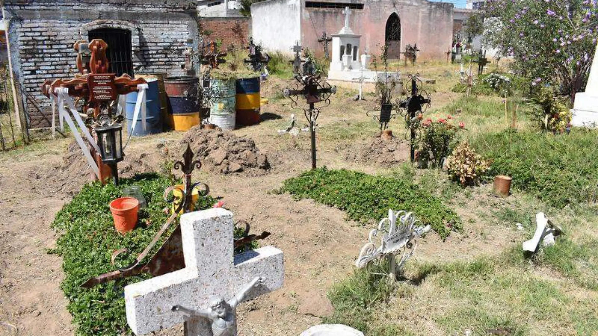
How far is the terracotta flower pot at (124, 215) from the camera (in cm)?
457.4
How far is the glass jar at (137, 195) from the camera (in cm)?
521.1
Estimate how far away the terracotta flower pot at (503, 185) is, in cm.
653.9
